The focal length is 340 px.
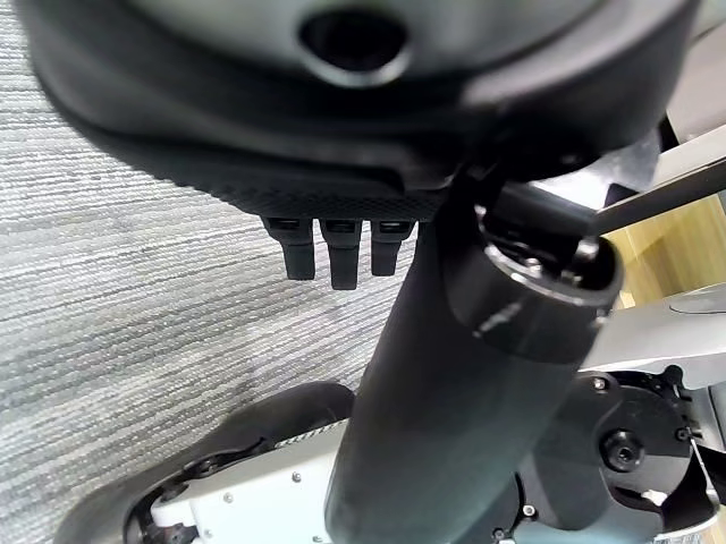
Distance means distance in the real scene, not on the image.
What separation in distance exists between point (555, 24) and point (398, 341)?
0.191 ft

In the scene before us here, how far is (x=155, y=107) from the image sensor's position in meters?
0.047

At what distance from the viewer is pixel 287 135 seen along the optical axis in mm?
51

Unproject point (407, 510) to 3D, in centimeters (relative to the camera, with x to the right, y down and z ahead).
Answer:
(0.8, 5.8, 8.9)

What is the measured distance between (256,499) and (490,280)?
0.162m

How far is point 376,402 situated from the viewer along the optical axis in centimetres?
8.3

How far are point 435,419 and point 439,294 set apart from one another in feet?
0.093

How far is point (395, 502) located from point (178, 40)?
103mm

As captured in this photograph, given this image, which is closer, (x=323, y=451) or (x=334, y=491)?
(x=334, y=491)

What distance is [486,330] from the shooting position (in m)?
0.061

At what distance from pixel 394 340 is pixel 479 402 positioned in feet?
0.072

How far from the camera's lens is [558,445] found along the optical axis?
12.4 centimetres

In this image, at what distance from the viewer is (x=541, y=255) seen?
0.209 feet

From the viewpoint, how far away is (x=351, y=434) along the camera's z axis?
9.5 cm

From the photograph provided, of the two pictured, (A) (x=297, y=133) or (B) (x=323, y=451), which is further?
(B) (x=323, y=451)

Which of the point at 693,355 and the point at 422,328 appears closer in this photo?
the point at 422,328

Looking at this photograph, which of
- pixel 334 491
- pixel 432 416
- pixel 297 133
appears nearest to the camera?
pixel 297 133

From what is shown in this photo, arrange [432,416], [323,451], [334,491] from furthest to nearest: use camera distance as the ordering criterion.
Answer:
[323,451]
[334,491]
[432,416]

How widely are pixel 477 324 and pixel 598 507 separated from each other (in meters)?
0.111

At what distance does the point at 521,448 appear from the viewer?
7.5 cm

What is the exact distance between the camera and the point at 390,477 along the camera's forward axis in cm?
8.6

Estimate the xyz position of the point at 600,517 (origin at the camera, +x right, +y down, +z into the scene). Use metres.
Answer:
(0.079, 0.082, 0.120)

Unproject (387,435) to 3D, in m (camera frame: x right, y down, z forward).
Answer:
(0.003, 0.036, 0.082)
